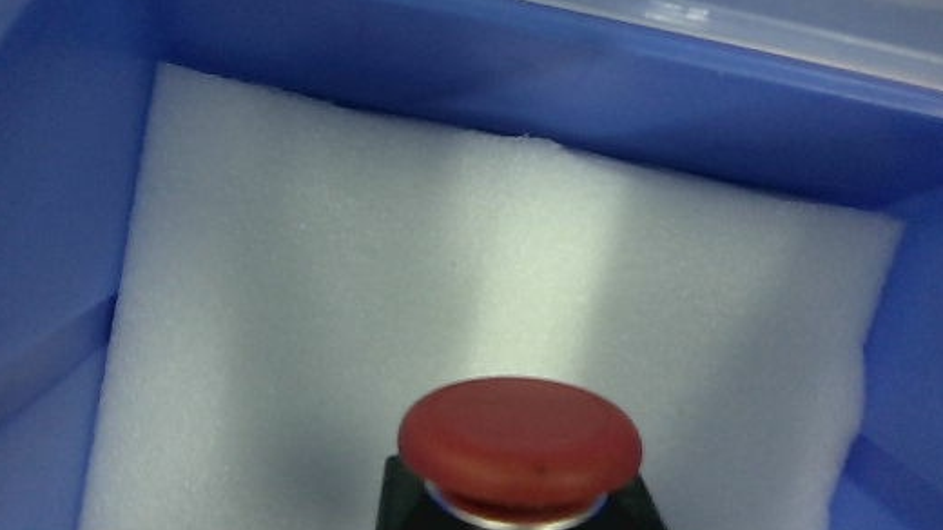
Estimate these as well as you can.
(1) What's the minimum gripper opening that fits around the red button seen at [512, 447]? Use a full sentence.
Solution: The red button seen at [512, 447] is roughly 0.040 m across.
(2) Which one is less deep in the scene, the red button seen at [512, 447] or the white foam seen at [330, 264]? Use a full sentence.
Solution: Between the red button seen at [512, 447] and the white foam seen at [330, 264], the one closer to the camera is the red button.
